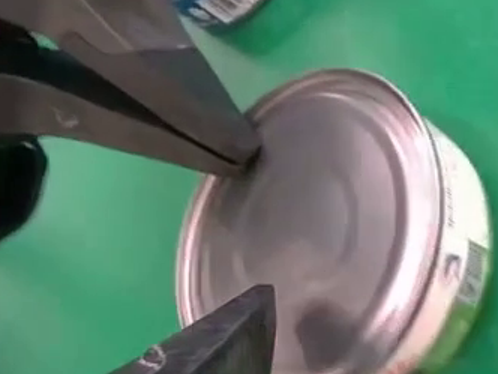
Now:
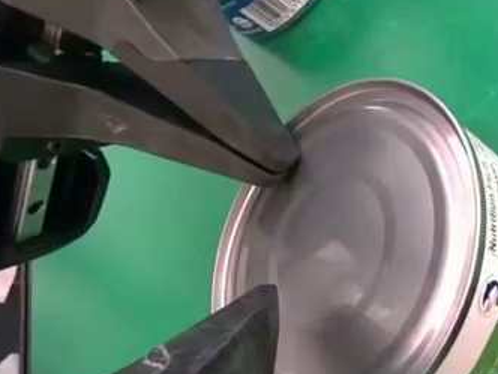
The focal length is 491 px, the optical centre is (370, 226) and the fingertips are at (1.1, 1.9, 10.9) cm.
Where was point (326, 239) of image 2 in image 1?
[289, 229]
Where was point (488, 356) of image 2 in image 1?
[448, 326]
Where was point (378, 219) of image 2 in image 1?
[340, 206]
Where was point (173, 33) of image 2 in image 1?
[119, 21]
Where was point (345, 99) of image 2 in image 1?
[304, 88]
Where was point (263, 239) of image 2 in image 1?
[224, 233]
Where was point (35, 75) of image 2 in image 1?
out of view
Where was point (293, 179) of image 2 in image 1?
[253, 169]
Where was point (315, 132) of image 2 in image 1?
[274, 121]
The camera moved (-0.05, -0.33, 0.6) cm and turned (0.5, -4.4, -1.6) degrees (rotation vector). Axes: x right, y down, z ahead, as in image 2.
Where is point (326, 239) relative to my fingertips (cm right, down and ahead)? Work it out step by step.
In image 1: (289, 229)
Lens distortion: small
Without the rotation = (289, 229) rotated by (-0.5, 4.4, 1.6) degrees = (327, 232)
Parallax in y = 232 − 239 = -7 px, too small to triangulate
Depth ≈ 12.3 cm
Right of the camera = (x − centre x) × depth ÷ focal length = (326 − 370) × 12.3 ÷ 491 = -1.1 cm
Down from the camera = (y − centre y) × depth ÷ focal length = (239 − 226) × 12.3 ÷ 491 = 0.3 cm
From the fingertips = (right, down, depth) − fingertips = (-1.1, 0.3, 12.3) − (1.1, 1.9, 10.9) = (-2.2, -1.6, 1.4) cm
Between the fingers? no
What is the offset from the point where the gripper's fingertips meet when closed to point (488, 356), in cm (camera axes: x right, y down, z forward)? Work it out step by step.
In image 1: (448, 326)
Lens distortion: small
Without the rotation = (448, 326) rotated by (-0.5, 4.4, 1.6) degrees = (484, 335)
Parallax in y = 335 − 356 = -21 px
Pixels from centre = 335 − 226 = 109 px
Depth = (focal length × move down − pixels from centre × move ahead) ÷ parallax = (491 × (-0.33) − 109 × 0.6) ÷ (-21) = (-162.03 − 65.4) ÷ (-21) = -227.43 ÷ (-21) = 10.8 cm
Right of the camera = (x − centre x) × depth ÷ focal length = (488 − 370) × 10.8 ÷ 491 = 2.6 cm
Down from the camera = (y − centre y) × depth ÷ focal length = (356 − 226) × 10.8 ÷ 491 = 2.9 cm
From the fingertips = (right, down, depth) − fingertips = (2.6, 2.9, 10.8) − (1.1, 1.9, 10.9) = (1.5, 1.0, -0.1) cm
Between the fingers? yes
